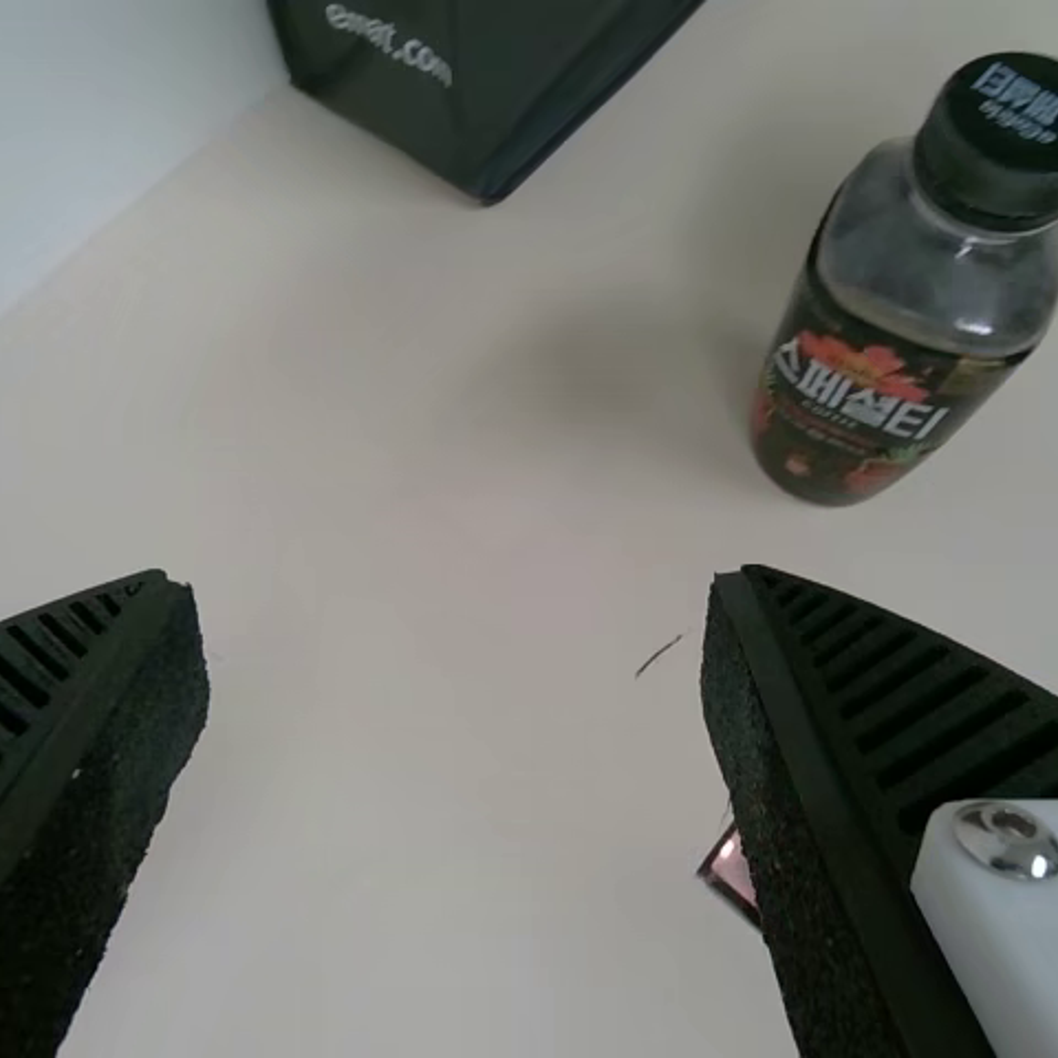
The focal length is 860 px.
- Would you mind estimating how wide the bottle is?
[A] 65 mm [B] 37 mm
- A
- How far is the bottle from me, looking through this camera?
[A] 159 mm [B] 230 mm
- B
